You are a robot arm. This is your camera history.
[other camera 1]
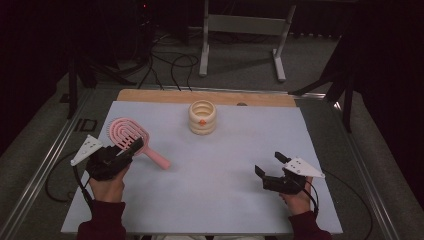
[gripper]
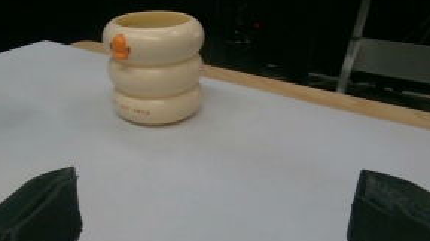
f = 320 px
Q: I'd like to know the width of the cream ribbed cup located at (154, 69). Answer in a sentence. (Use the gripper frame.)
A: The true width of the cream ribbed cup located at (154, 69) is 3.8 inches.
